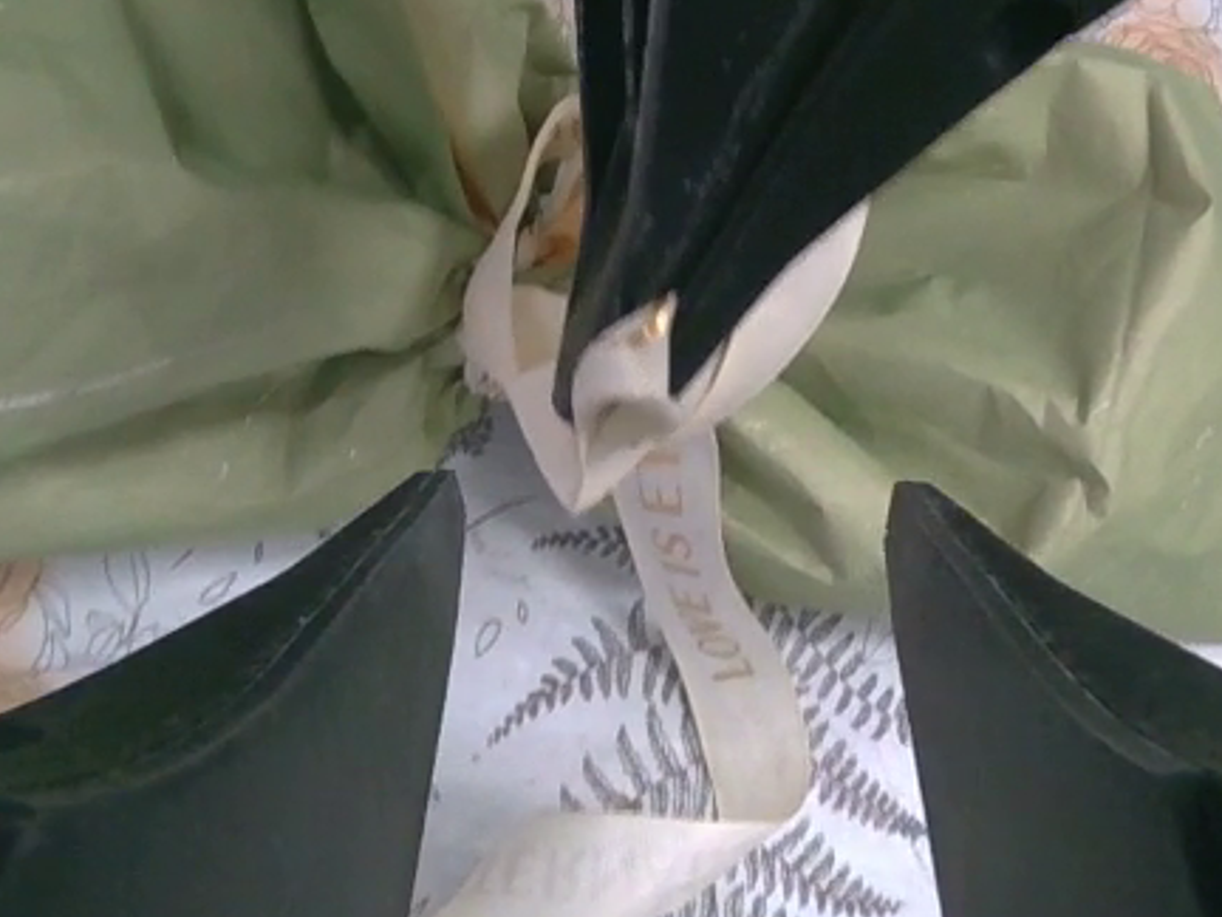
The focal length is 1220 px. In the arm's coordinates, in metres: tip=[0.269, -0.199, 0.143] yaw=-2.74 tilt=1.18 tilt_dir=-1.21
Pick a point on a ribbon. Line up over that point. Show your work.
Ribbon: pixel (589, 873)
Where the gripper would land: (624, 606)
Gap right in the picture ≈ -0.007 m
Gap up in the picture ≈ -0.054 m
Picture right, in the arm's axes = (cos(yaw), sin(yaw)) = (cos(-2.74), sin(-2.74)) = (-0.920, -0.391)
Picture up, in the arm's axes = (-sin(yaw), cos(yaw)) = (0.391, -0.920)
Move = gap right * picture right + gap up * picture up = -0.007 * (-0.920, -0.391) + (-0.054) * (0.391, -0.920) = (-0.015, 0.052) m
Goal = tip + move = (0.269, -0.199) + (-0.015, 0.052) = (0.254, -0.147) m
Distance to move = sqrt((-0.015)^2 + 0.052^2) = 0.054 m
Lined up before moving (within 0.02 m)? 0.054 >= 0.02, so no
